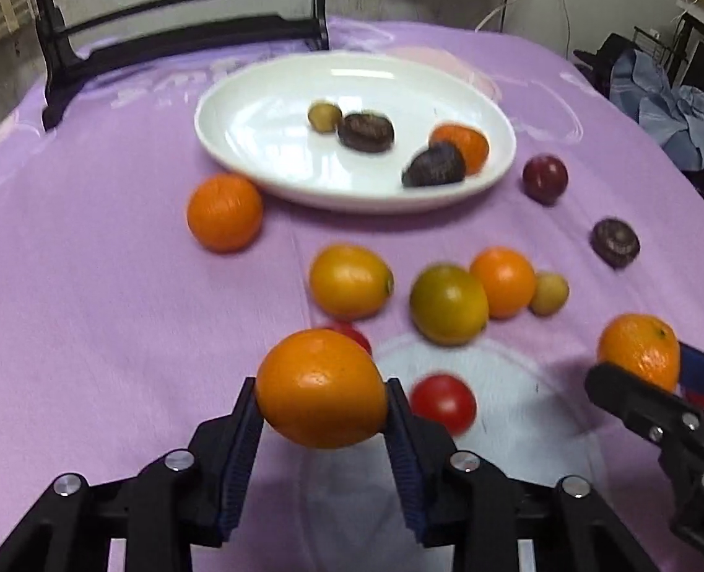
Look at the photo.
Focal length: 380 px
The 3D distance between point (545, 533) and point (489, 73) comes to 491 millimetres.
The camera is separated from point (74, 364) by 163 millimetres.
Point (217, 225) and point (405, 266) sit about 110 millimetres from each other.
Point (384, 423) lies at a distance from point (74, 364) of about 169 millimetres.
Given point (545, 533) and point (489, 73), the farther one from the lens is point (489, 73).
